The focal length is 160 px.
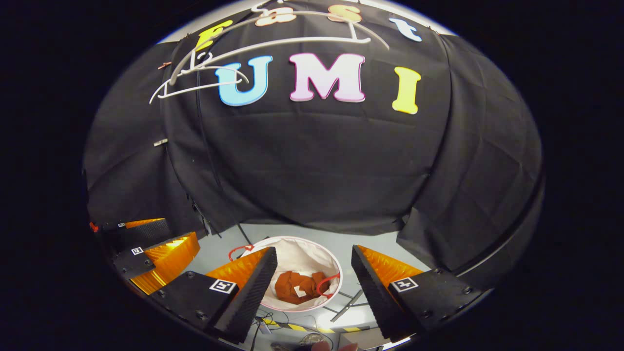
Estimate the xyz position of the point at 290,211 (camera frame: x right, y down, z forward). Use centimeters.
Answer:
(-16.0, 25.2, 104.8)

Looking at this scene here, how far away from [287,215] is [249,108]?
2.667ft

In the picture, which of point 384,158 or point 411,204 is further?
point 411,204

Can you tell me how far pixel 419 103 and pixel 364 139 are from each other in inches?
15.72

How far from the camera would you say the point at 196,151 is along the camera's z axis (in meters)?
0.749

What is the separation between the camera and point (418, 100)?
0.568 metres

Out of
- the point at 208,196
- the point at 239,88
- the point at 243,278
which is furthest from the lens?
the point at 208,196

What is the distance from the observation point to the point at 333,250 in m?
1.066

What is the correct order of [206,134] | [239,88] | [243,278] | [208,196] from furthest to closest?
[208,196] > [206,134] > [239,88] > [243,278]

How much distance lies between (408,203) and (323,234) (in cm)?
72.0

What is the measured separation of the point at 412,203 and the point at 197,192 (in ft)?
5.161

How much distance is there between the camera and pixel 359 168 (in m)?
0.814

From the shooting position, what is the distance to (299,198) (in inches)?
37.89

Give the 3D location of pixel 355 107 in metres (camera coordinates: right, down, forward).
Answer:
(0.186, -0.365, 0.614)

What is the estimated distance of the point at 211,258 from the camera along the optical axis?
0.905 metres

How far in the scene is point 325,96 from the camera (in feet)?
1.918

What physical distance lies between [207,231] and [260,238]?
0.513 m

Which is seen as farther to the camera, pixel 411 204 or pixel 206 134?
pixel 411 204

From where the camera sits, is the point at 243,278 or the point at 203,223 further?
the point at 203,223

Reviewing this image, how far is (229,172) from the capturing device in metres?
0.873

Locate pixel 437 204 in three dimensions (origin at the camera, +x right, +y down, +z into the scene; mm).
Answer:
(849, 191, 817)

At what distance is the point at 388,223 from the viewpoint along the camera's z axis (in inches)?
46.44

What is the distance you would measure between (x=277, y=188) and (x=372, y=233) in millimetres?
879
